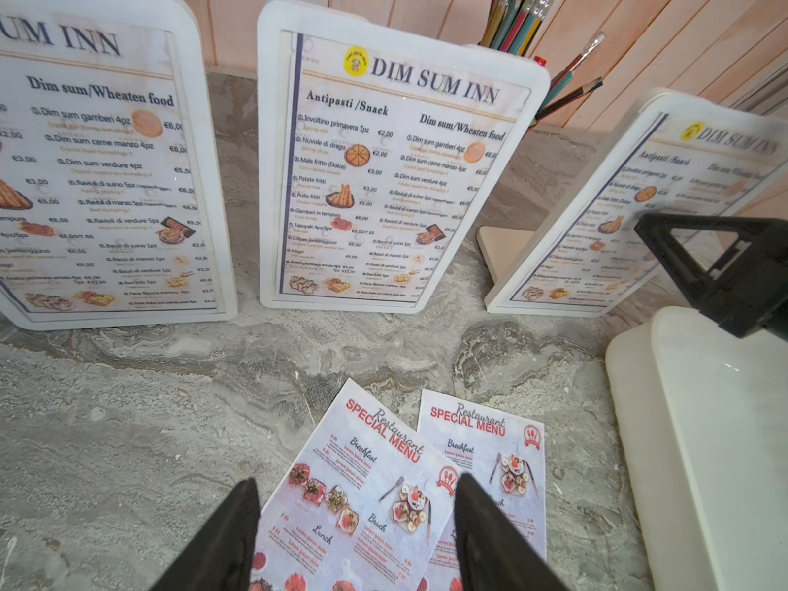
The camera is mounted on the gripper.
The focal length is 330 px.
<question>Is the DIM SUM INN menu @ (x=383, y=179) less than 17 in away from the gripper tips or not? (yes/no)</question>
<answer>Yes.</answer>
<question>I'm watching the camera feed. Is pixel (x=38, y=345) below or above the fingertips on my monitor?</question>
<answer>Above.</answer>
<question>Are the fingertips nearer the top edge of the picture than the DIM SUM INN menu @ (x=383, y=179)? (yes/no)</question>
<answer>No.</answer>
